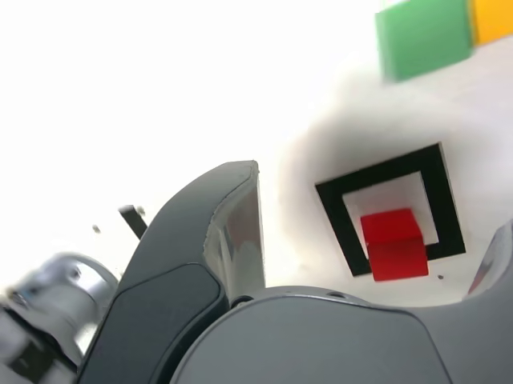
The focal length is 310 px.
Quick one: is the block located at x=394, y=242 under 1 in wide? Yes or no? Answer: no
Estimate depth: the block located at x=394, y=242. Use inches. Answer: 8.9 in
